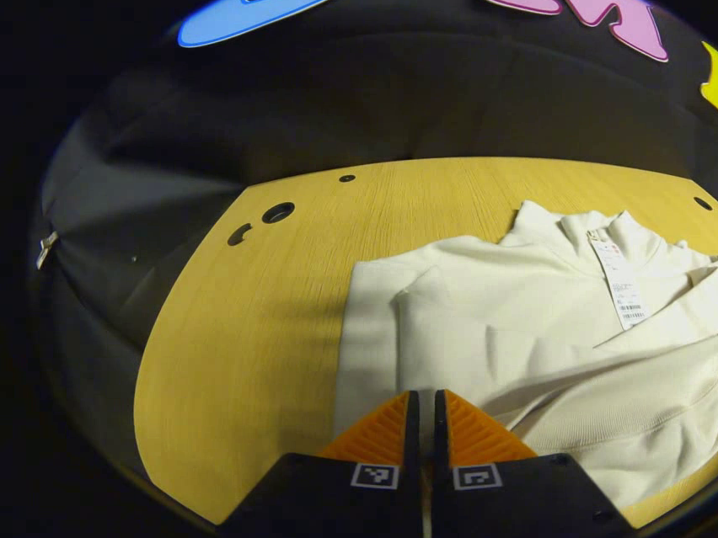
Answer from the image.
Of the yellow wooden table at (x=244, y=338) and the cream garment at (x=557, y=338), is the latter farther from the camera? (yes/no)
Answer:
no
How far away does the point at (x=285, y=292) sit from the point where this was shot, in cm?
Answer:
29.1
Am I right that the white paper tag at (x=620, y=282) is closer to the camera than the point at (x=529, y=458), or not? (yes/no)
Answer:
no
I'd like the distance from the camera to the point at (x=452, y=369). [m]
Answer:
0.153
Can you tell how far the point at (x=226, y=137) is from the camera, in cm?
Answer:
40.4
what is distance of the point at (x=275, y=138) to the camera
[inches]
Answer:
16.8
